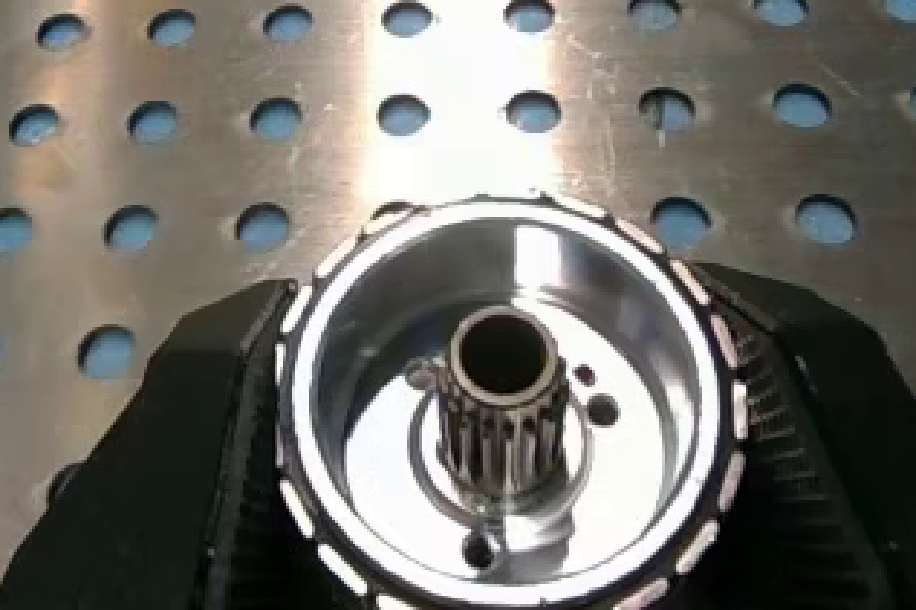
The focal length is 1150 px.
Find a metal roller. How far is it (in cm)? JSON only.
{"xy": [512, 435], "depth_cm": 8.7}
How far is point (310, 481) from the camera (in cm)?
8.8
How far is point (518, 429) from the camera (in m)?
0.086
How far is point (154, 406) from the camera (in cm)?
8.3
